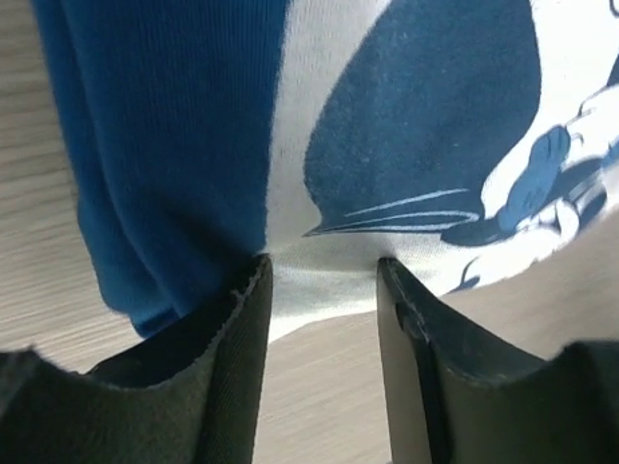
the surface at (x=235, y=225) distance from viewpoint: 13.1 cm.
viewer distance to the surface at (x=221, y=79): 10.4 cm.
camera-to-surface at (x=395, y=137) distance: 12.6 cm.
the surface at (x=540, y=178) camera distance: 15.6 cm.
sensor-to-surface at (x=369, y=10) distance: 10.3 cm.
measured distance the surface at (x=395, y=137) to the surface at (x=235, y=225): 4.5 cm.
